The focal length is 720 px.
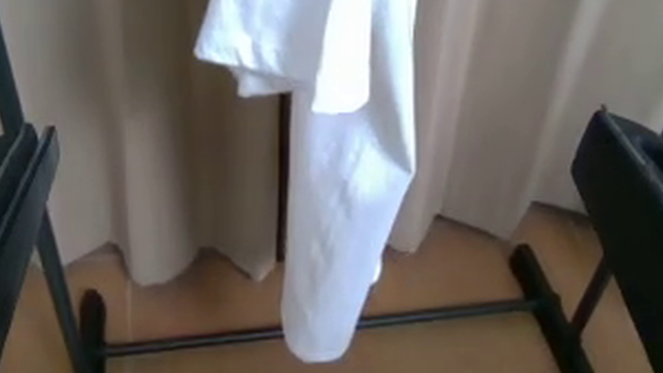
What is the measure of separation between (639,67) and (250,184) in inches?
25.33

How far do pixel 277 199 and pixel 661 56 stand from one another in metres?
0.640

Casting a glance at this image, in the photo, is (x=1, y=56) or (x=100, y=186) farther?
(x=100, y=186)

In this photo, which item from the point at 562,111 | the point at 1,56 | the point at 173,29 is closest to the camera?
the point at 1,56

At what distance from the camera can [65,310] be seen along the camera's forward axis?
0.894 m

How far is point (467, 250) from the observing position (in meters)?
1.381

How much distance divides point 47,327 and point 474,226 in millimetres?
790

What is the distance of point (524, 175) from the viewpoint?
1270mm

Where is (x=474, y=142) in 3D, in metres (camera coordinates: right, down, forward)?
(0.240, -0.077, 1.270)

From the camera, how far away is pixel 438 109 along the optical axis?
115.4 centimetres

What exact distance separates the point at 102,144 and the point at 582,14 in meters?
0.724

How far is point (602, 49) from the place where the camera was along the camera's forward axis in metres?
1.186

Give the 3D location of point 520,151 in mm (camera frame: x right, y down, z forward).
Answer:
(310, -60, 1239)

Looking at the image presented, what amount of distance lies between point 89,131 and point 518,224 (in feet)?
2.720

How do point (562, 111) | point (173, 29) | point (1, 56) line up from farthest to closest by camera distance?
point (562, 111) → point (173, 29) → point (1, 56)

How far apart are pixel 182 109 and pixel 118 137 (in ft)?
0.347

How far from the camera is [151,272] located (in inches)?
47.98

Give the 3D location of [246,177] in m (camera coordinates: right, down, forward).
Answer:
(-0.139, -0.015, 1.143)

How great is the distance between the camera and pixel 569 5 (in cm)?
105.0

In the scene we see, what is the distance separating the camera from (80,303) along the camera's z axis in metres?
1.201

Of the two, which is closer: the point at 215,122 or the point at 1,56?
the point at 1,56

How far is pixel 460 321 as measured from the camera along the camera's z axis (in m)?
1.260

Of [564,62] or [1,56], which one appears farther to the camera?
[564,62]
